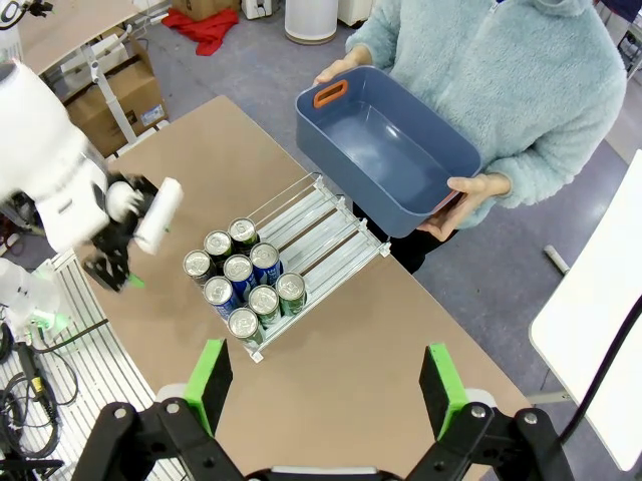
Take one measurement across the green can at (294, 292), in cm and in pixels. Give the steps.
Actual size ≈ 4.5 cm
Endpoints: (279, 295), (305, 291)
Size in the image = √((305 − 279)² + (295 − 291)²) = 26 px
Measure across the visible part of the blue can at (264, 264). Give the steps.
Actual size ≈ 4.8 cm
Endpoints: (252, 268), (278, 260)
Size in the image = √((278 − 252)² + (268 − 260)²) = 27 px
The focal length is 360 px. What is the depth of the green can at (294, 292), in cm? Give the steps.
Depth = focal length × actual size / size in the image = 360 × 4.5 / 26 = 62.3 cm
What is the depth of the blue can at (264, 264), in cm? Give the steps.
Depth = focal length × actual size / size in the image = 360 × 4.8 / 27 = 64.0 cm
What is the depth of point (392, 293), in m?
0.769
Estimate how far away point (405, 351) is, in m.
0.719
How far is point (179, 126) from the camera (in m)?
0.936
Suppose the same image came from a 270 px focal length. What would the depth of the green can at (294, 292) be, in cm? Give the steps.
Depth = focal length × actual size / size in the image = 270 × 4.5 / 26 = 46.7 cm
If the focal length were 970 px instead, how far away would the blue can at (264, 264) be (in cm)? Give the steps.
Depth = focal length × actual size / size in the image = 970 × 4.8 / 27 = 172.4 cm
